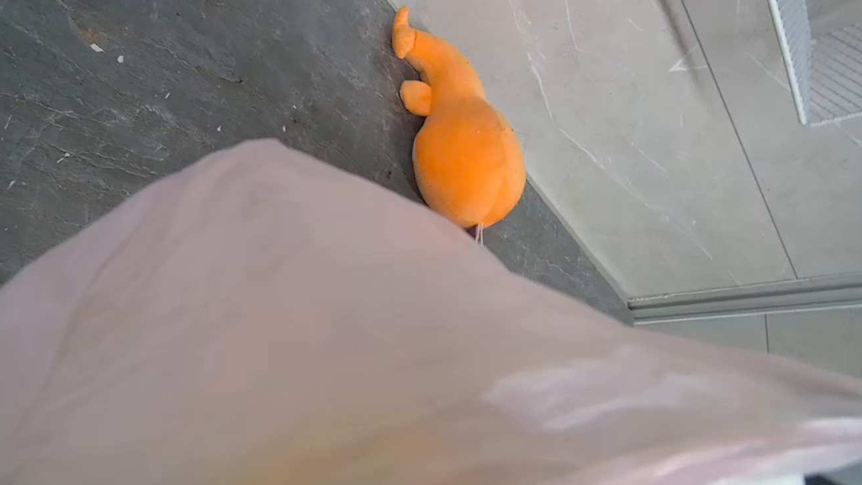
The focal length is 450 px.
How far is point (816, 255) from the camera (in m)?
0.628
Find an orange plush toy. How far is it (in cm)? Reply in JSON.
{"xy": [468, 155], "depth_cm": 41.1}
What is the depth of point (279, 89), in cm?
37.9
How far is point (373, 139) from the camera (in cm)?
44.3
